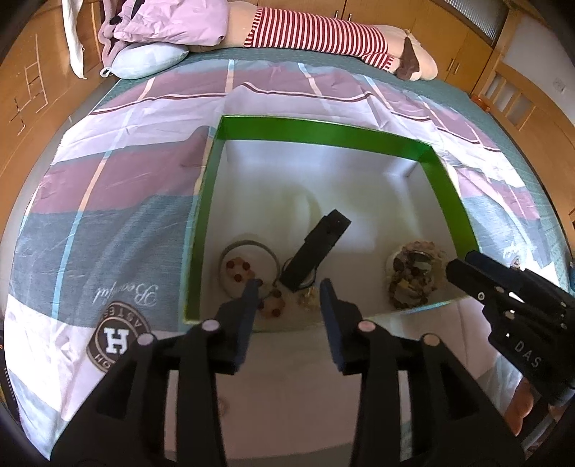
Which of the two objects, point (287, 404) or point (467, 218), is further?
point (467, 218)

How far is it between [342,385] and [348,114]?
42.9cm

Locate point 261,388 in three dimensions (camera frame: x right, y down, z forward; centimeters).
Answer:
(-2.3, 13.9, 15.4)

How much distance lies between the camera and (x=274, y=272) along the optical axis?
0.206 m

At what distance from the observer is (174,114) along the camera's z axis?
320 millimetres

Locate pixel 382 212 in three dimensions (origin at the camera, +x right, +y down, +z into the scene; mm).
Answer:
(120, -21, 263)

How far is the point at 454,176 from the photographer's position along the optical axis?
0.973 feet

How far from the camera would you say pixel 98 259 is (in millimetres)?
179

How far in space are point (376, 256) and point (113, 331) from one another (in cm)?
28.7

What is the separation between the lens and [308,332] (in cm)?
18.5

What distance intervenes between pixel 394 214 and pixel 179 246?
0.259 meters

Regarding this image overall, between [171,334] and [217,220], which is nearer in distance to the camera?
[171,334]

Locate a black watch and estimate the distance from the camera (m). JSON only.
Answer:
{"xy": [318, 250], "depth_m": 0.167}

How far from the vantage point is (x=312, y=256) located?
0.169 metres

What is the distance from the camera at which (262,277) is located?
0.663 feet

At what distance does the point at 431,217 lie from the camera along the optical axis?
9.88 inches

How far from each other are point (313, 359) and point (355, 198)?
192 mm
